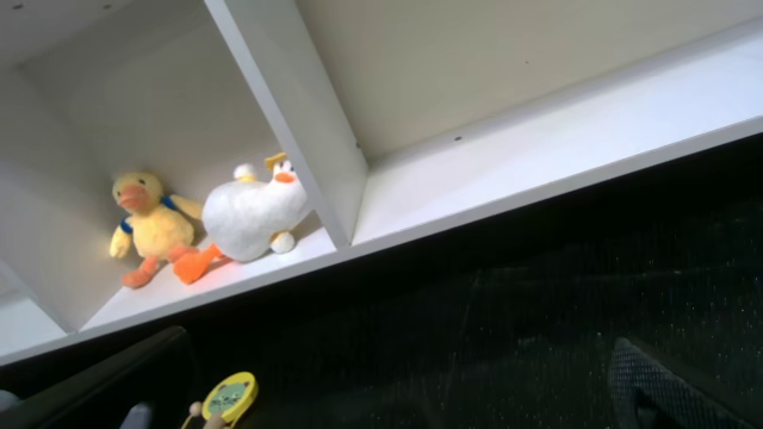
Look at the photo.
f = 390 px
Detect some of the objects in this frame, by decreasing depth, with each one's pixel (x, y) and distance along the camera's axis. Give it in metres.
1. yellow plush duck: [155, 223]; 0.446 m
2. white plush duck: [244, 217]; 0.348 m
3. yellow toy drum: [233, 396]; 0.344 m

